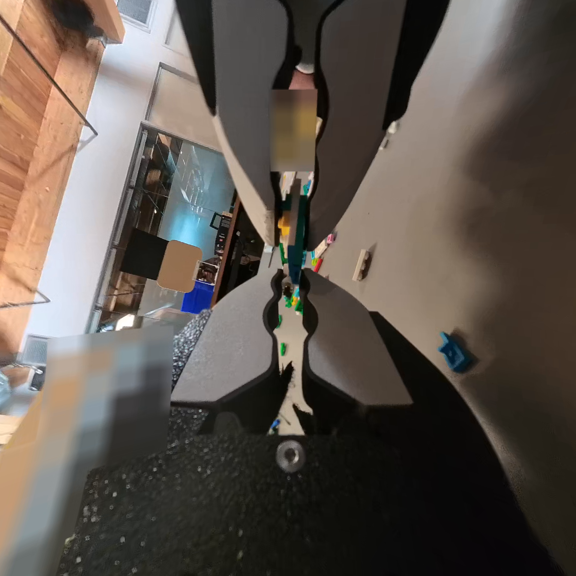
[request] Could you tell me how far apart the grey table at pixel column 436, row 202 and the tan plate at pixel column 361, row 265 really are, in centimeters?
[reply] 6.3 centimeters
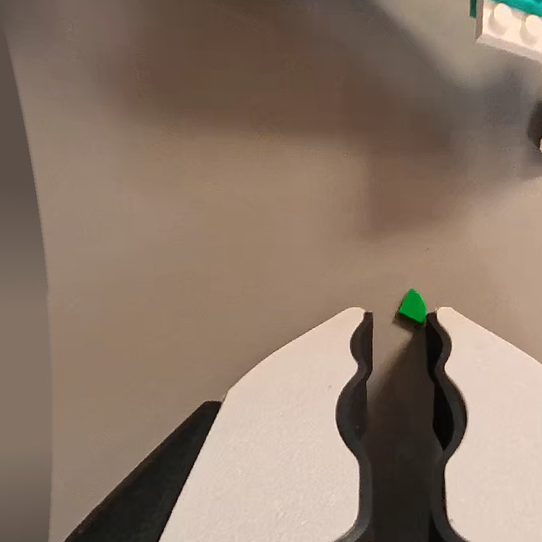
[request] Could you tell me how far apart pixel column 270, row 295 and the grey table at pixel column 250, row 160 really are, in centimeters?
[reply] 4.2 centimeters
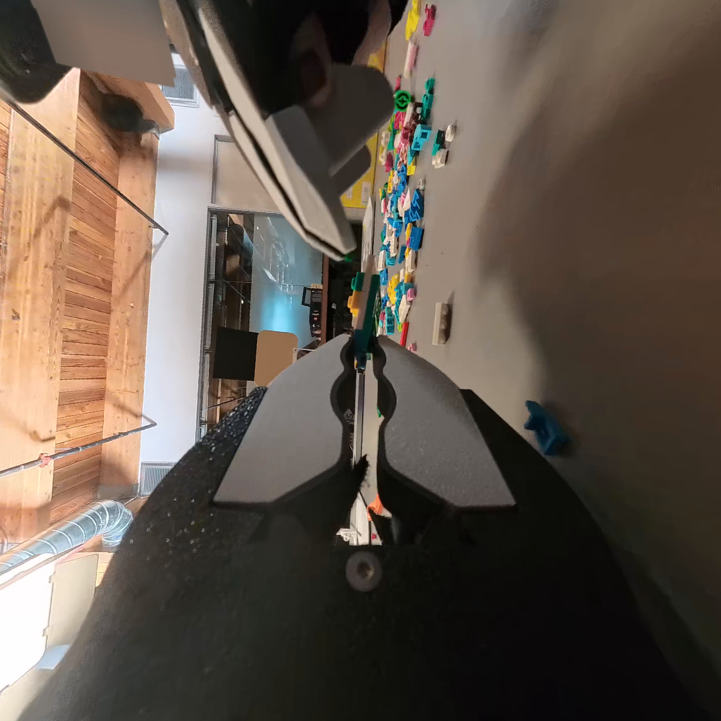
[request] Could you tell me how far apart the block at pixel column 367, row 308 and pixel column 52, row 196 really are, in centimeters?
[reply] 375.4 centimeters
